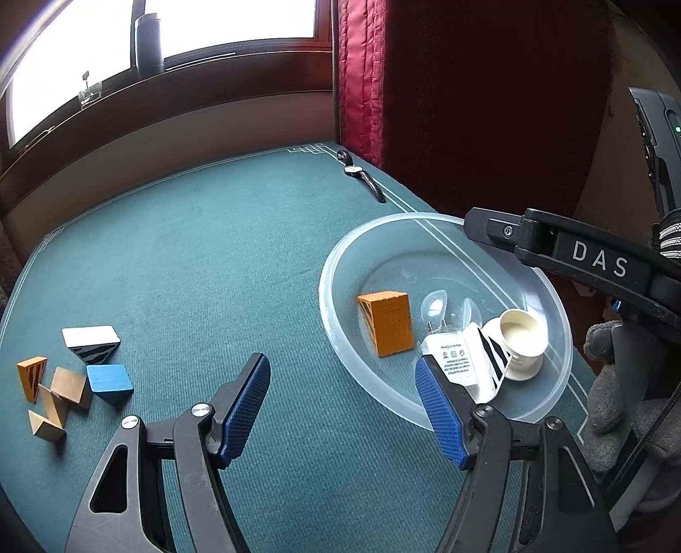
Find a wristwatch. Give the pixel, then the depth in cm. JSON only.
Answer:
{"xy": [361, 177], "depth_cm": 37.7}

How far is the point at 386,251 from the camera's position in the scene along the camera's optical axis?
0.856ft

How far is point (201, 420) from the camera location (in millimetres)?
65

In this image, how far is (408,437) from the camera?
0.482 ft

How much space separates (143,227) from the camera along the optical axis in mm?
299

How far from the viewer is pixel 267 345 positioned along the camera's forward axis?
192 millimetres

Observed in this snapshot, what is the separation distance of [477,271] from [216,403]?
0.898ft

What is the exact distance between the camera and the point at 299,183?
1.255 ft

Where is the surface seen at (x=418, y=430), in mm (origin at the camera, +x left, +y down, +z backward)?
(-52, 95, -150)

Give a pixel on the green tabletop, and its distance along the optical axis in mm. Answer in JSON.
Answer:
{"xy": [204, 263], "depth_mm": 250}

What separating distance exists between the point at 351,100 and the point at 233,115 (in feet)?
0.87

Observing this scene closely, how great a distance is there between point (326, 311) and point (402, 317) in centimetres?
5.8

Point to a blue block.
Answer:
(110, 383)

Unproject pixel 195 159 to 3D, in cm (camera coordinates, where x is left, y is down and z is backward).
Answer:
(33.3, -29.4, -48.0)

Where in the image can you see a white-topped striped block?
(91,341)

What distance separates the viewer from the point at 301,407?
16.0 cm

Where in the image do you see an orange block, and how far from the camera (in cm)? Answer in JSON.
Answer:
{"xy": [387, 322], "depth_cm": 18.8}

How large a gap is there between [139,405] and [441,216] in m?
0.34

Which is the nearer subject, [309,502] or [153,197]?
[309,502]

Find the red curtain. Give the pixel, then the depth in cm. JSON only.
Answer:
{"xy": [361, 76], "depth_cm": 36.3}

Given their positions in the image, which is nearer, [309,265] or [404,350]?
[404,350]

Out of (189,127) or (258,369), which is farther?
(189,127)

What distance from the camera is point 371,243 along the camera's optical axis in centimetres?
24.8
